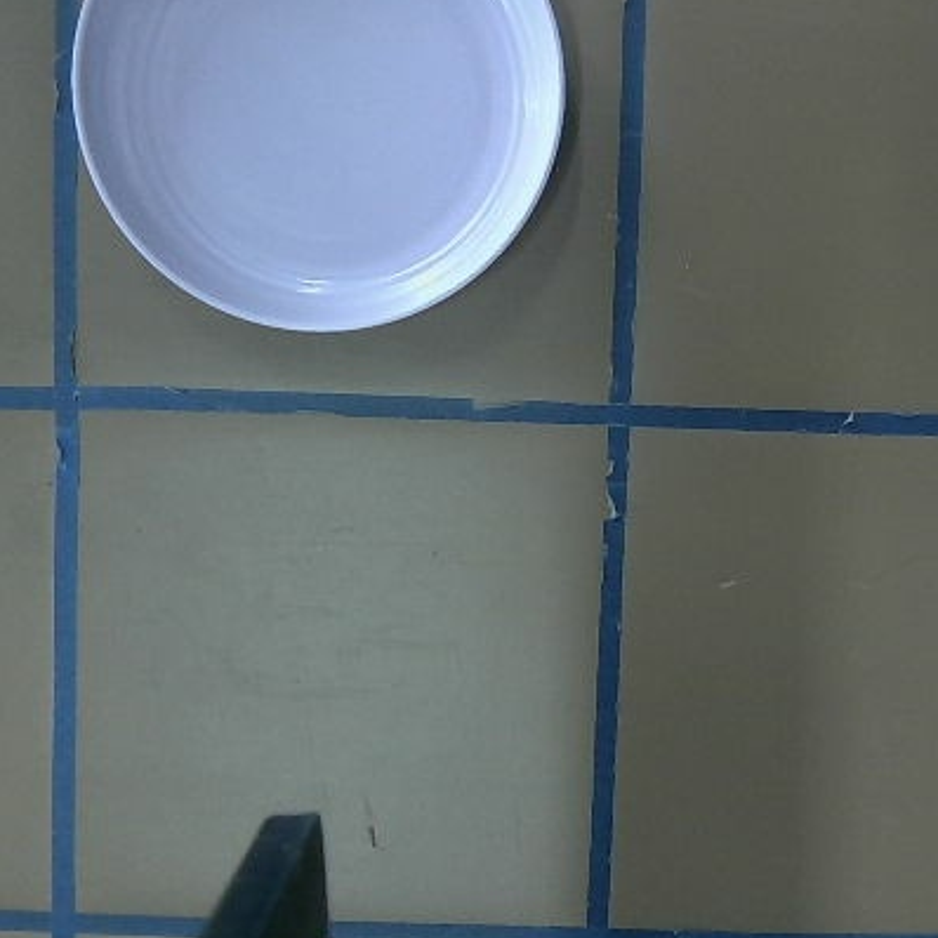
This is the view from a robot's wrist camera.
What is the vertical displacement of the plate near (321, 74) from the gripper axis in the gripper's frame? 17.9cm up
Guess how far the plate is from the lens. about 46.9cm
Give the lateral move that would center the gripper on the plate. 12.0cm to the left
